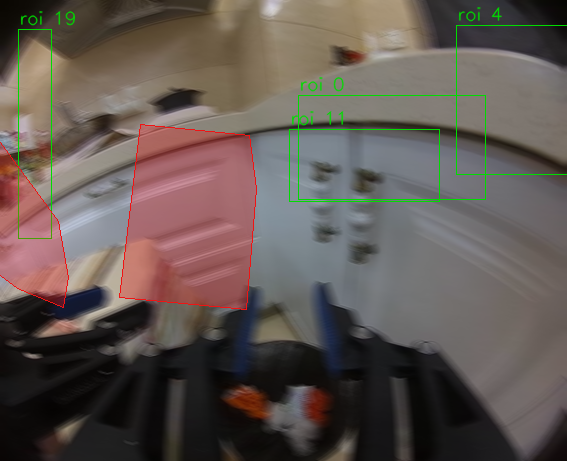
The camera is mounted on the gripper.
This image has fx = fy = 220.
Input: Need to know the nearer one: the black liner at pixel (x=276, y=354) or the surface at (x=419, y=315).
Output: The surface at (x=419, y=315)
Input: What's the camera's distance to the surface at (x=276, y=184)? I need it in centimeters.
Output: About 49.6 cm
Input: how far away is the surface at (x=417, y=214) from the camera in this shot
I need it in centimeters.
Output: About 18.7 cm
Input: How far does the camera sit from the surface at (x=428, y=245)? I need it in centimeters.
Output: About 18.3 cm
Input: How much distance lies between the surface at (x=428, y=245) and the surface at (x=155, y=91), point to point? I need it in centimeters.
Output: About 120.8 cm
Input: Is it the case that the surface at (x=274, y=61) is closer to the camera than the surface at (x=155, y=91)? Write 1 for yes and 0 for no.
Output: 1
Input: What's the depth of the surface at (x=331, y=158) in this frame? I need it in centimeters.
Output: About 27.8 cm
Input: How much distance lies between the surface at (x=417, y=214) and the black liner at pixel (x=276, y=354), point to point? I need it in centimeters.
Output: About 36.6 cm
